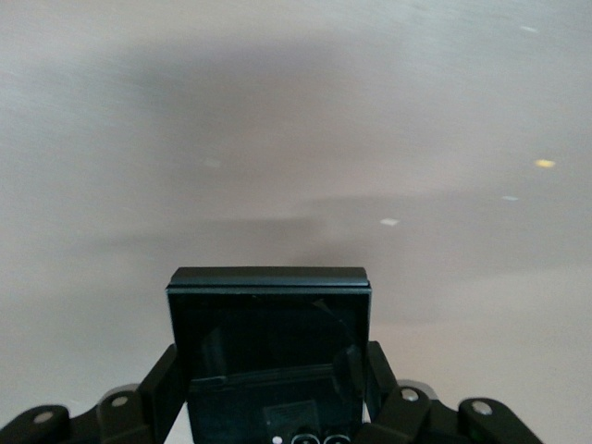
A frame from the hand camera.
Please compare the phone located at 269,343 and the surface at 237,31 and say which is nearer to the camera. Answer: The phone located at 269,343
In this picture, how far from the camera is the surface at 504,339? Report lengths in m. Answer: 0.224 m
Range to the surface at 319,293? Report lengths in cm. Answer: 12.0 cm
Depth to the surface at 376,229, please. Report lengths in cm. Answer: 19.5 cm
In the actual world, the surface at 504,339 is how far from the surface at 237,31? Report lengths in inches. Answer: 9.2 in
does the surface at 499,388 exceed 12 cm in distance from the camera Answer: Yes
